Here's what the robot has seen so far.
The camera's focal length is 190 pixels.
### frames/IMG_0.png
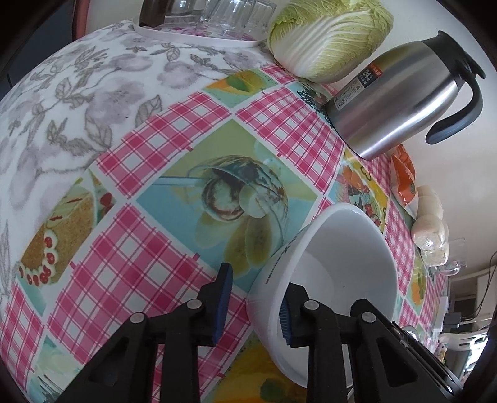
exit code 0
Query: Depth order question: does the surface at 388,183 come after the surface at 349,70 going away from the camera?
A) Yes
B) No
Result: A) Yes
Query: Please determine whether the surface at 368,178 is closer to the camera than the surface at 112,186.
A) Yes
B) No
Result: B) No
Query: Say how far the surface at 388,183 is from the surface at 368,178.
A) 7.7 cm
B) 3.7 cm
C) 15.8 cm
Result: A) 7.7 cm
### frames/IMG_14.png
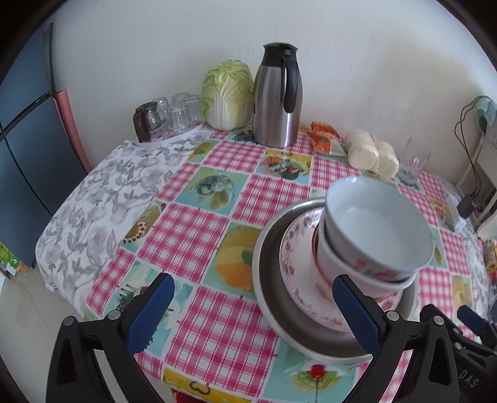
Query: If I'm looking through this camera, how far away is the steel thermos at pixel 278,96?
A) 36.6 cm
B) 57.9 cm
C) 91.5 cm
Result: A) 36.6 cm
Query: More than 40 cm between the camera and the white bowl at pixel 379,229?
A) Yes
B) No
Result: B) No
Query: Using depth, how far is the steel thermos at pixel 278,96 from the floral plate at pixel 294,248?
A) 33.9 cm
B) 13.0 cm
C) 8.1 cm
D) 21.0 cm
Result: A) 33.9 cm
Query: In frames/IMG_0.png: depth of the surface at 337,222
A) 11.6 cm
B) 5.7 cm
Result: A) 11.6 cm
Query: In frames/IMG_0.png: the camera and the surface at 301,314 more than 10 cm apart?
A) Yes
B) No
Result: B) No
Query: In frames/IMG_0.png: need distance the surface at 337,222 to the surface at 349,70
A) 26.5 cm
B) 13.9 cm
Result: A) 26.5 cm
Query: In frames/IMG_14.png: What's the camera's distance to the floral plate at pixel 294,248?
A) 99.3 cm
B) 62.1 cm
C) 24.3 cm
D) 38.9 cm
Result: C) 24.3 cm
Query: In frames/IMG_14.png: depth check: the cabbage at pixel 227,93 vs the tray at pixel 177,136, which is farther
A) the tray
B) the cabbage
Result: A) the tray
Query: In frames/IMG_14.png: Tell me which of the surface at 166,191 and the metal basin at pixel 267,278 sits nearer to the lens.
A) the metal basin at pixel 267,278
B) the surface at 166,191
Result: A) the metal basin at pixel 267,278
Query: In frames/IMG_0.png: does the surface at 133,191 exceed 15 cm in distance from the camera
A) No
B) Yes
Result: A) No
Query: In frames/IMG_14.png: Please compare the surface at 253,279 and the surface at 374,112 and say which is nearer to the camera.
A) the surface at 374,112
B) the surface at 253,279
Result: B) the surface at 253,279
